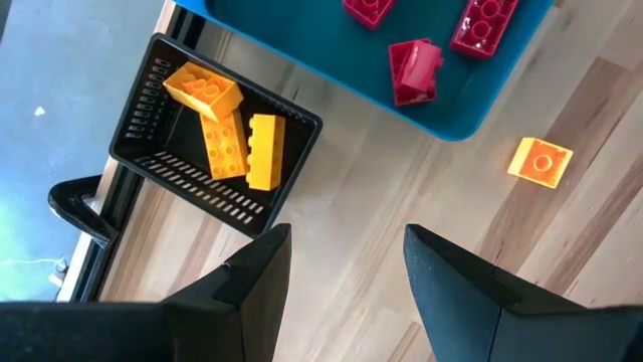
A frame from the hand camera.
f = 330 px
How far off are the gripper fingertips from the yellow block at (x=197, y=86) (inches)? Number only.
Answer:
9
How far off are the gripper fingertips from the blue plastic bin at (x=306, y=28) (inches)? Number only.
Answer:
10
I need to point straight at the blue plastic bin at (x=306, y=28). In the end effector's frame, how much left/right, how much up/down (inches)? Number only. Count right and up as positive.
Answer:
[-1, 3]
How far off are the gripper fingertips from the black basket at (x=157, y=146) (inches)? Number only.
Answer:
11
